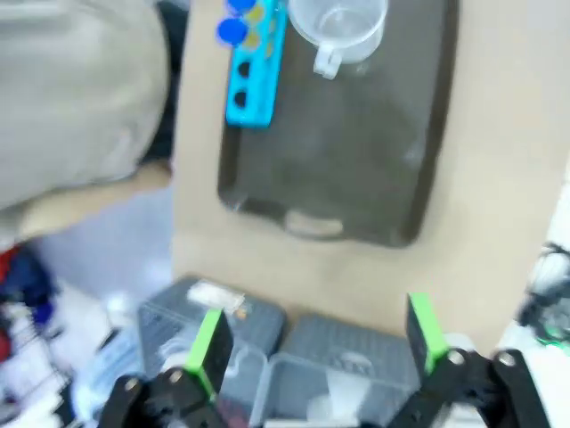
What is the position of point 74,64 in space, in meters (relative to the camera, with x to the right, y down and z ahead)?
(-0.280, -0.202, 0.325)

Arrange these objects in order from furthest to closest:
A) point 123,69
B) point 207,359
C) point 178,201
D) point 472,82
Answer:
point 178,201
point 123,69
point 472,82
point 207,359

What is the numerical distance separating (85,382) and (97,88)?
137.3cm

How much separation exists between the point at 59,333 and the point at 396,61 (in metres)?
3.32

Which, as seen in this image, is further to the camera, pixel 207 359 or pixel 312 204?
pixel 312 204

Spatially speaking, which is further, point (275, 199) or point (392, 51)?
point (275, 199)

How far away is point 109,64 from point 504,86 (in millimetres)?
548

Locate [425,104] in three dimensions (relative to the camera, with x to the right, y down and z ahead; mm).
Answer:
(176, -146, 371)

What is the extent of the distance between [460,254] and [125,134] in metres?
0.56

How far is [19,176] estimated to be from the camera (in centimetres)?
32.1

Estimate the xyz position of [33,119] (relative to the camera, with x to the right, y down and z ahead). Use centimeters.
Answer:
(-31.7, -12.3, 30.0)

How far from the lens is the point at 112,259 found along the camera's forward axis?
1.88 metres

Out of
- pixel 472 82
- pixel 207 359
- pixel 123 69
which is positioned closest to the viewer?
pixel 207 359

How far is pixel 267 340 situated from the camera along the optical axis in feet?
1.41

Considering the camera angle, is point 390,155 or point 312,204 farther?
point 312,204

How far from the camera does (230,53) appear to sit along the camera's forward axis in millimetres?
418

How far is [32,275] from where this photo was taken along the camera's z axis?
6.517 ft

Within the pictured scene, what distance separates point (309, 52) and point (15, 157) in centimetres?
40.8

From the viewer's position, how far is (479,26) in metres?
0.32

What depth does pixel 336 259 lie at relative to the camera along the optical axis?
0.47m

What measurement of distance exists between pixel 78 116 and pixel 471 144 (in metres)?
0.54

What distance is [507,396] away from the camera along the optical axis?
68mm

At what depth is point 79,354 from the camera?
8.056 ft
